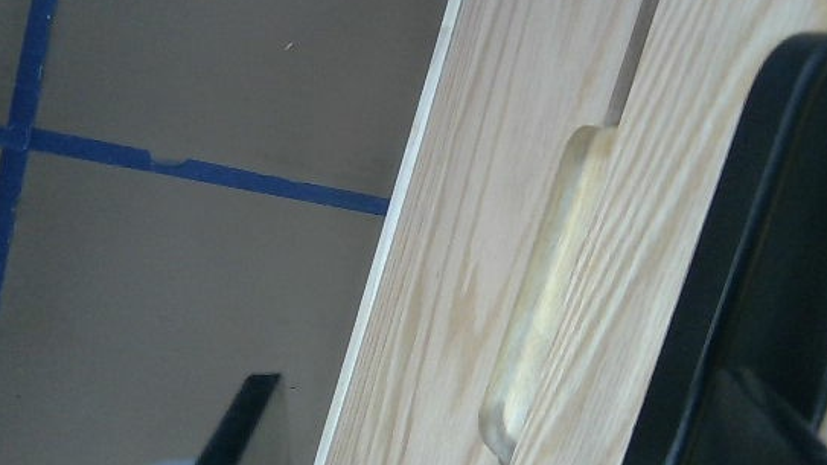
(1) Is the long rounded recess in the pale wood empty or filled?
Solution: The recess is empty.
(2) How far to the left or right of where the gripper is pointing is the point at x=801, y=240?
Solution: 65 mm to the right
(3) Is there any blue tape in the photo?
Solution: Yes, there is.
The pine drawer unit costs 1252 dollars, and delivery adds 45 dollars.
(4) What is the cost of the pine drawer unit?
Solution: The pine drawer unit costs 1252 dollars.
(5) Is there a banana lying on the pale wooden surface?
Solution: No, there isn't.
